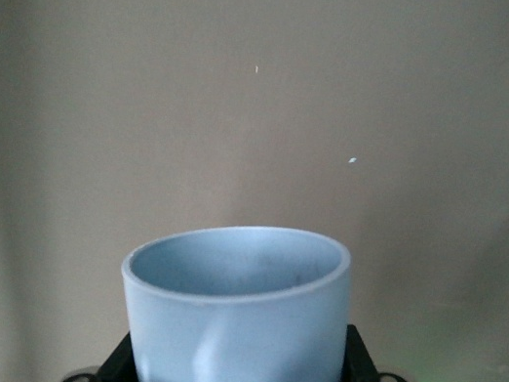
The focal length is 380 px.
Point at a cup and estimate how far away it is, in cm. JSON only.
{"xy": [238, 309], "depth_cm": 11.2}
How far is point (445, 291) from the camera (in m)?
0.545
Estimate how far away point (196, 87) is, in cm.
47.9
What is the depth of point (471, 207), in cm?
47.6
